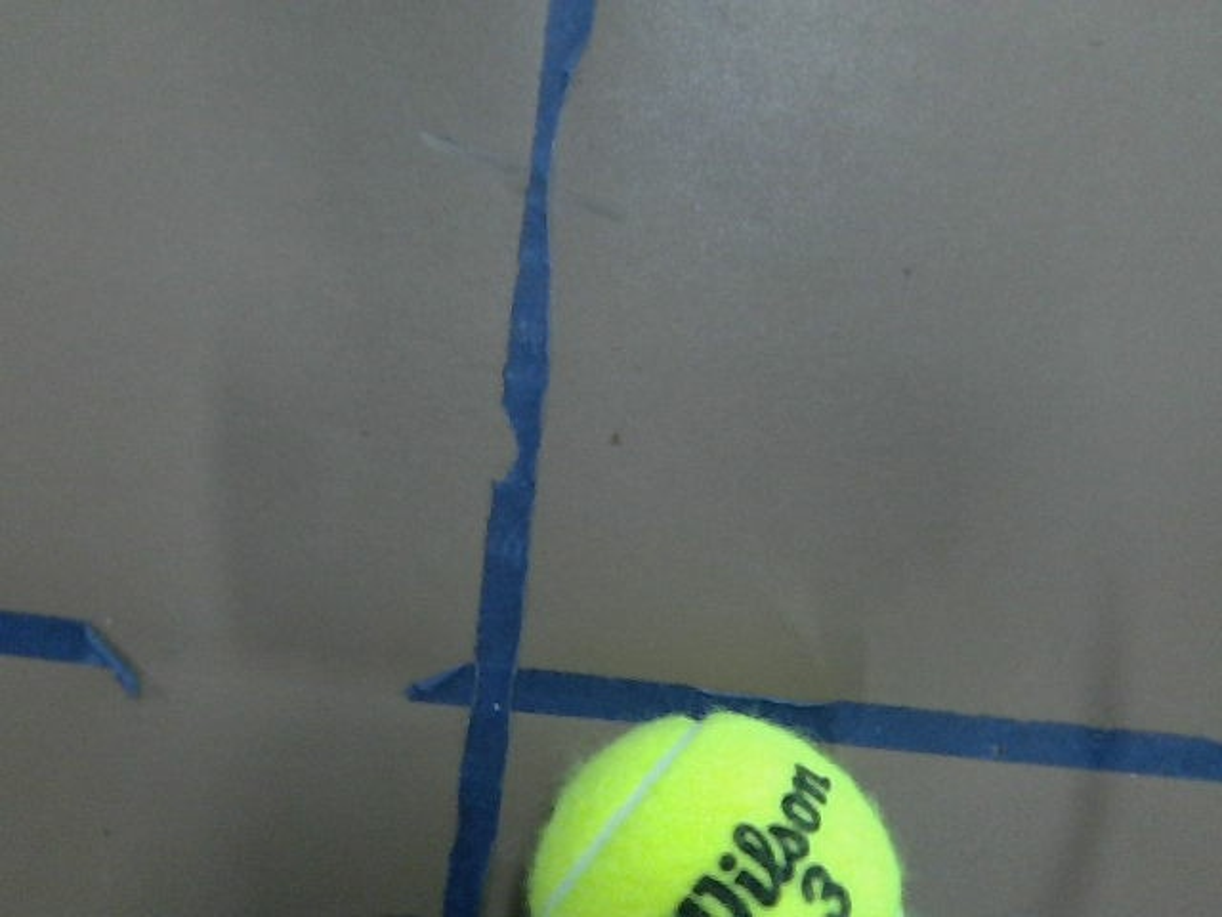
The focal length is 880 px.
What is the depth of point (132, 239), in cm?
19.5
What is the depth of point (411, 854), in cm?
19.8
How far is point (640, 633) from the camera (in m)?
0.20
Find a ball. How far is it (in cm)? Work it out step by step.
Position in the image: (715, 816)
Edges: (552, 814), (879, 814)
Size in pixels = 879 − 552 = 327 px
Actual size ≈ 5.8 cm
Depth = focal length × actual size / size in pixels = 880 × 5.8 / 327 = 15.6 cm
